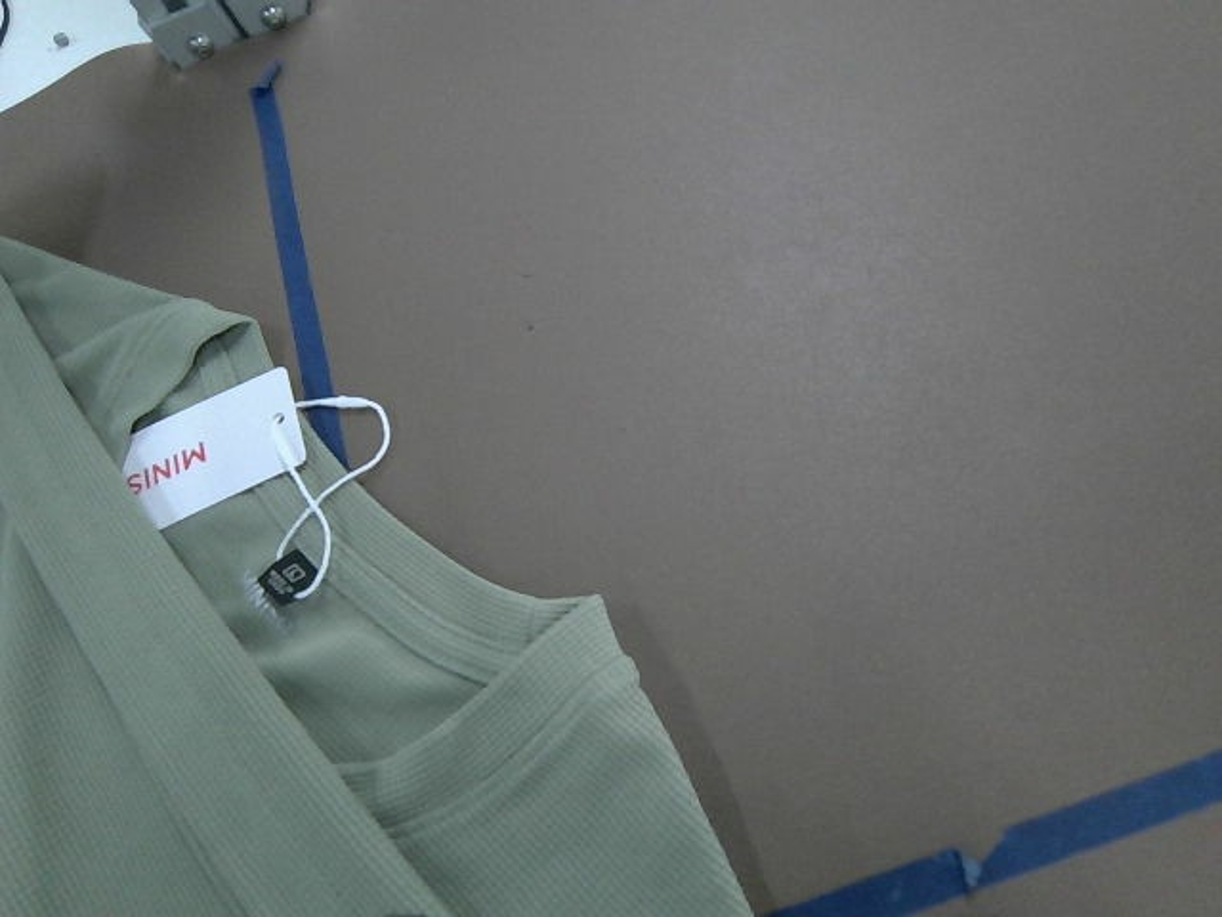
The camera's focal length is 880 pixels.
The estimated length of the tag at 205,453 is 6.0 cm.
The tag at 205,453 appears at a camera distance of 28.8 cm.
